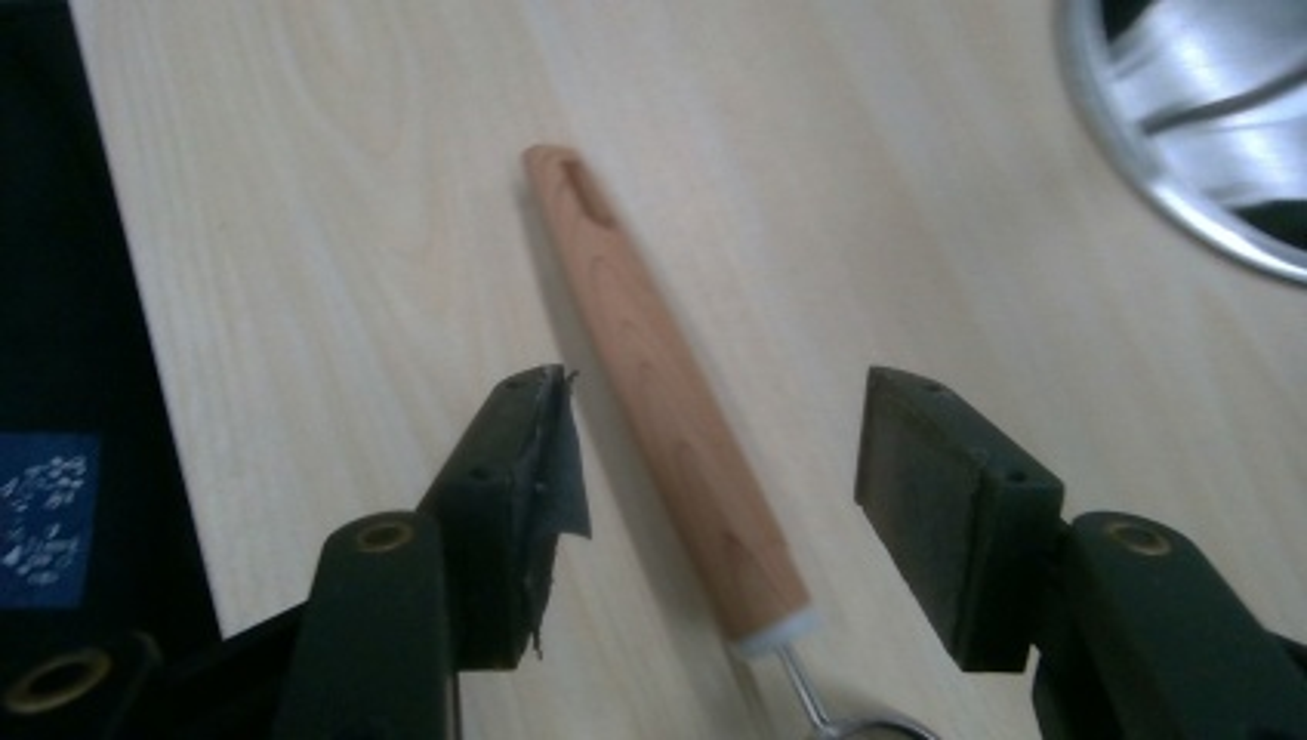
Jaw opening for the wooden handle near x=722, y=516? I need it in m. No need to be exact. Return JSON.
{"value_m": 0.02}
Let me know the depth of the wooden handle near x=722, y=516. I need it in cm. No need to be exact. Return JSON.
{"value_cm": 14}
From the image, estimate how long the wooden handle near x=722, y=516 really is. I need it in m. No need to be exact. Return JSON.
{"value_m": 0.13}
